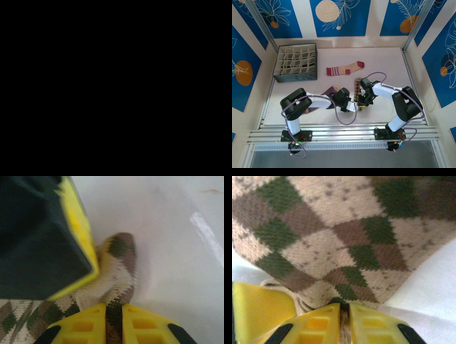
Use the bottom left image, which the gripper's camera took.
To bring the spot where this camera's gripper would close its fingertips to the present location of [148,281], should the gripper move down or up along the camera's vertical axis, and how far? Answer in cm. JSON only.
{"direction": "up", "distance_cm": 2.0}

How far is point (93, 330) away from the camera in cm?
6.0

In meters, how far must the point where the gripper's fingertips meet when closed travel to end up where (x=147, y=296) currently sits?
0.025

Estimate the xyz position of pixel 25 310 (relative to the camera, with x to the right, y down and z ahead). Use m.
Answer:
(-0.075, 0.044, 0.117)

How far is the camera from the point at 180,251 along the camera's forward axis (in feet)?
0.314

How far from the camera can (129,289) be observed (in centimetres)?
9.1

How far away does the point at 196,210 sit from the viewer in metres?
0.098

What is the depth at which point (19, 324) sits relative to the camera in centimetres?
11.6

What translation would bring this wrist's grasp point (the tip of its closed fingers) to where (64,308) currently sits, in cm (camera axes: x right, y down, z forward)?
(-3.8, 0.2, 1.0)

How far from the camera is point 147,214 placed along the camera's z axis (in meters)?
0.111

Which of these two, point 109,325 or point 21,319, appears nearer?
point 109,325

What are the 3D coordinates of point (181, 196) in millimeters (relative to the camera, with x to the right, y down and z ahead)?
(53, -49, 104)

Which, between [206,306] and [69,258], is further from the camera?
[206,306]

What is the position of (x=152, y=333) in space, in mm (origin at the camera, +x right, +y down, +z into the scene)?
(17, 31, 58)

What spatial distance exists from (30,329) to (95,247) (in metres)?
0.086

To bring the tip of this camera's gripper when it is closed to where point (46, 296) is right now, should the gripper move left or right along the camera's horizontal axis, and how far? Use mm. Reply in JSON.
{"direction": "left", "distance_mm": 35}

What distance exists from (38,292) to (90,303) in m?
0.041

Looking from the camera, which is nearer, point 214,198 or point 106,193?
point 214,198

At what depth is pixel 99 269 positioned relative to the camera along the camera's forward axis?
96 mm

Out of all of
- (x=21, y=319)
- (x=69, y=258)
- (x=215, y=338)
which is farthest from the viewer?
(x=21, y=319)

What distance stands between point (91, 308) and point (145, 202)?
9.2 cm

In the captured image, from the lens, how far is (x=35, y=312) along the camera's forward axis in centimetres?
11.3

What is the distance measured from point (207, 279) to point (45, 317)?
0.121 meters

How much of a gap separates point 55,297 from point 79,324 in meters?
0.019

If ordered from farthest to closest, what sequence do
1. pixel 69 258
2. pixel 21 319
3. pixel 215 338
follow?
pixel 21 319 → pixel 215 338 → pixel 69 258

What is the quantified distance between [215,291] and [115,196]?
0.106 meters

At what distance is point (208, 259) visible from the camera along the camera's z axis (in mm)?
89
